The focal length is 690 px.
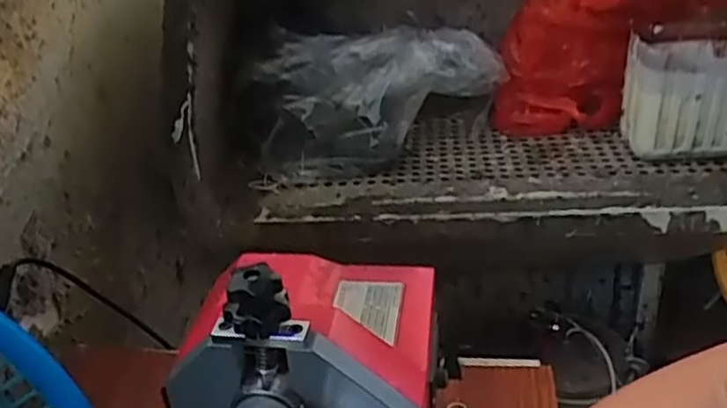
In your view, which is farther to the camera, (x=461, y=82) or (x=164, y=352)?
(x=461, y=82)

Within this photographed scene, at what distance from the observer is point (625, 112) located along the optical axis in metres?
1.01

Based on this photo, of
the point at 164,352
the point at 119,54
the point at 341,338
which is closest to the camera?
the point at 341,338

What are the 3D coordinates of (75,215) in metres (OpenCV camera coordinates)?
(-0.407, 0.017, 0.975)

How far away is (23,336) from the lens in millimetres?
544

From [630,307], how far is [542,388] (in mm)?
827

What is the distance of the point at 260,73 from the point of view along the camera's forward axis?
1.16m

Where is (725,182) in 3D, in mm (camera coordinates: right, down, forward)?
(506, -30, 966)

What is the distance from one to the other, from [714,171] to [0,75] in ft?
3.17

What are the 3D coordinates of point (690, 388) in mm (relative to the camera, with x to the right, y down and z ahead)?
(177, 100, 375)

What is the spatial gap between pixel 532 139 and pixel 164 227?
0.68 metres

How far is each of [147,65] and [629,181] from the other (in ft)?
2.37

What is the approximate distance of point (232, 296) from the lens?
1.563ft

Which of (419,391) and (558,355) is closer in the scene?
(419,391)

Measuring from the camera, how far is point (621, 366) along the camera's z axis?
1.28 m

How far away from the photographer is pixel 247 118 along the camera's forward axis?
1090 mm

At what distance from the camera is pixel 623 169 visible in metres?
1.02

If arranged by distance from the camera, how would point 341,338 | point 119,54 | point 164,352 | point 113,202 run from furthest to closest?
point 113,202, point 119,54, point 164,352, point 341,338

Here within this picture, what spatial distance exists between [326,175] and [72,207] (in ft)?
1.24

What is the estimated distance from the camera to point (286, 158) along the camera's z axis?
1.12m

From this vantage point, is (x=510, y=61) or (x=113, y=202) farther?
(x=113, y=202)

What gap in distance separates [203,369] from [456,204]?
1.825 feet

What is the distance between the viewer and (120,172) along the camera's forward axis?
1150 millimetres
